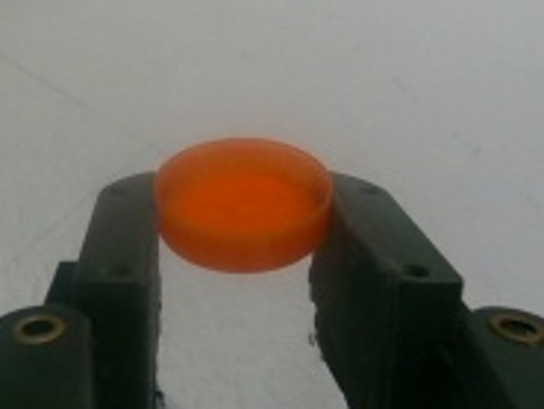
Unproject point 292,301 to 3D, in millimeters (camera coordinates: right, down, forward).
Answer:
(5, 25, 167)

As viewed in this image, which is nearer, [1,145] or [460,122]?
[1,145]

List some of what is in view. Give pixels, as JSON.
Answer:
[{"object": "flat orange cap", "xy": [242, 201]}]

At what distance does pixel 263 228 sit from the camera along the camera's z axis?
8.2 cm

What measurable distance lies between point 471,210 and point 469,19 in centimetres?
11.3

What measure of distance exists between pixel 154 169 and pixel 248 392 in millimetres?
74

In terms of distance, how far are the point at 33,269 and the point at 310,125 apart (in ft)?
0.34

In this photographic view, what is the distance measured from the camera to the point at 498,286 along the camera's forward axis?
18.3cm

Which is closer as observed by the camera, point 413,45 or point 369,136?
point 369,136

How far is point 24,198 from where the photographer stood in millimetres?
173

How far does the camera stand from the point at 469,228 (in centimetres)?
19.6

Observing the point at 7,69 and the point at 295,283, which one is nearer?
the point at 295,283

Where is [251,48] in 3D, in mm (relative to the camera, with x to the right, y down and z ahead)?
(-8, -58, 239)

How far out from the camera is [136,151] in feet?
0.63

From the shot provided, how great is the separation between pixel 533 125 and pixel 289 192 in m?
0.17

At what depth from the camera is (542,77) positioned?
258mm

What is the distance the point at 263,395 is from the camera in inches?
5.85

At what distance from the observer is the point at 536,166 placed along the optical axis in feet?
0.72
